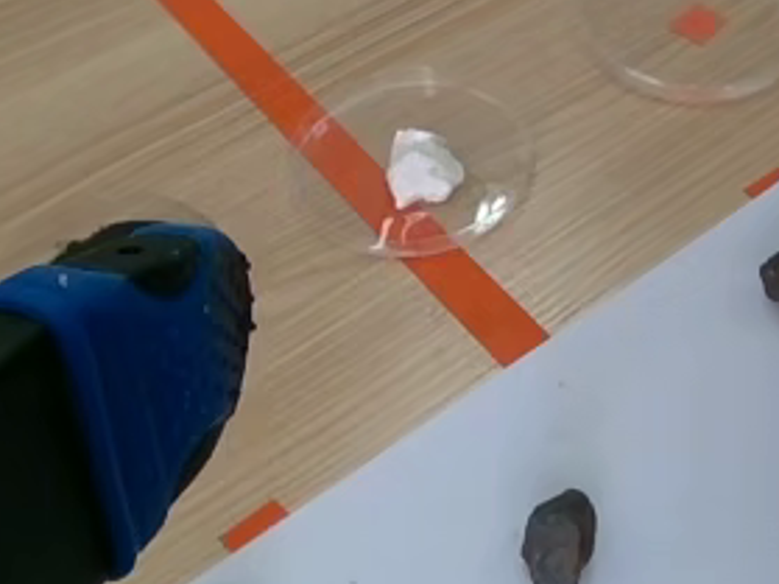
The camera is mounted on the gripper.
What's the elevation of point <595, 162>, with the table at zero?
0 millimetres
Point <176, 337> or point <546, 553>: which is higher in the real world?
point <176, 337>
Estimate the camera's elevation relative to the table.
300 millimetres
